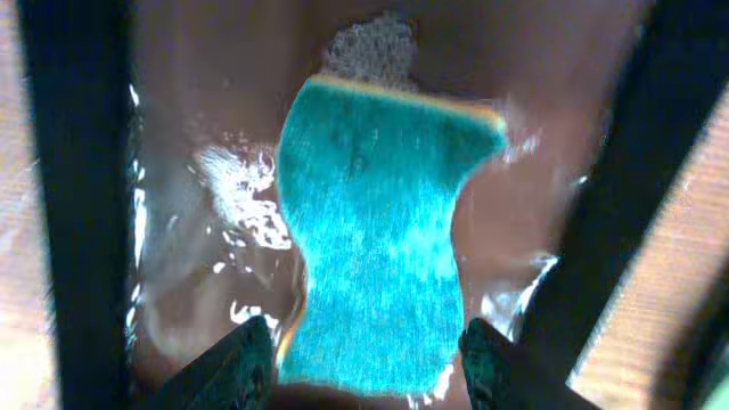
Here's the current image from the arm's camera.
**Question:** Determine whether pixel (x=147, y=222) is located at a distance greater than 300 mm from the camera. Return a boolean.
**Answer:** False

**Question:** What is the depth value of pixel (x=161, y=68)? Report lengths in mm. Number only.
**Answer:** 126

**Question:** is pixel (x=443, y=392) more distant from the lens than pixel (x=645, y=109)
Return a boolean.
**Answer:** True

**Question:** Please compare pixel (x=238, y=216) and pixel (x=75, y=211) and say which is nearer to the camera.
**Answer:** pixel (x=75, y=211)

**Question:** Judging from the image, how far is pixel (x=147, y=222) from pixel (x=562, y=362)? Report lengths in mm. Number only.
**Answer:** 179

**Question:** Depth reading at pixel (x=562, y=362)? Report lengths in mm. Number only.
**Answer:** 153

